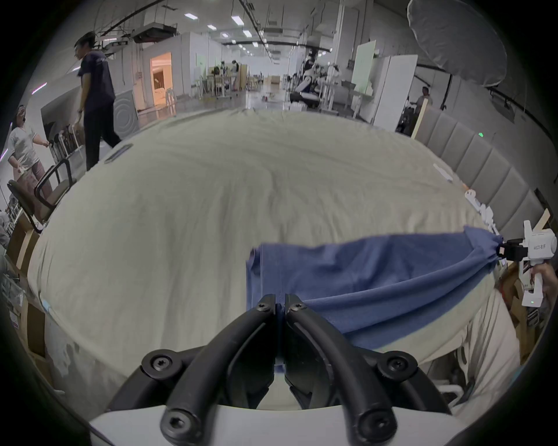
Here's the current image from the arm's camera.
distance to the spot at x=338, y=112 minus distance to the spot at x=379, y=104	91.7 centimetres.
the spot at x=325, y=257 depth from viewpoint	20.5 centimetres.
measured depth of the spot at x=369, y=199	30.8 centimetres.
